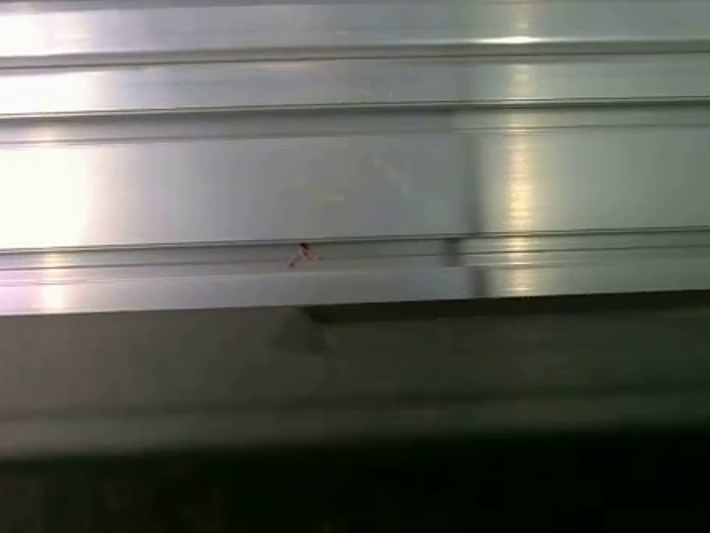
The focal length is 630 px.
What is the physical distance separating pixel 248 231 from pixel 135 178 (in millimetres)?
37

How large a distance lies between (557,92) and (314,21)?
0.247 feet

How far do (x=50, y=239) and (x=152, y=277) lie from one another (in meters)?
0.032

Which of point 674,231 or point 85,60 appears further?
point 674,231

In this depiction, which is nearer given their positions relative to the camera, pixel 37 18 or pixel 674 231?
pixel 37 18

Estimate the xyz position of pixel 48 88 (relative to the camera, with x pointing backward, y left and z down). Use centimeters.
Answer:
(-18.0, 8.9, -5.2)

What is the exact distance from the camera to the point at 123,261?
0.193 meters

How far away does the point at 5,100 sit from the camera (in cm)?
17.9

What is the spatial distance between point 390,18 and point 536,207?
2.83 inches

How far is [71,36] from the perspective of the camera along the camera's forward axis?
180 mm

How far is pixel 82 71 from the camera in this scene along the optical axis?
18.2 centimetres

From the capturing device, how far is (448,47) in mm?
190

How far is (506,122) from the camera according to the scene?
0.641 feet

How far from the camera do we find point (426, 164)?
19.4cm

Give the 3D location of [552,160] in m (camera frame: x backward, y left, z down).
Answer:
(-0.198, -0.060, -0.032)

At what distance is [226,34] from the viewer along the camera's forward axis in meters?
0.184

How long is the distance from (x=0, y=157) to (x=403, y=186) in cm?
12.0

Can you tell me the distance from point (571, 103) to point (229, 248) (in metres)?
0.112

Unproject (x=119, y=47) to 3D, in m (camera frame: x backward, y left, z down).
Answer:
(-0.182, 0.069, -0.064)

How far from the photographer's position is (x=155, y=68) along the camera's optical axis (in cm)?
18.3
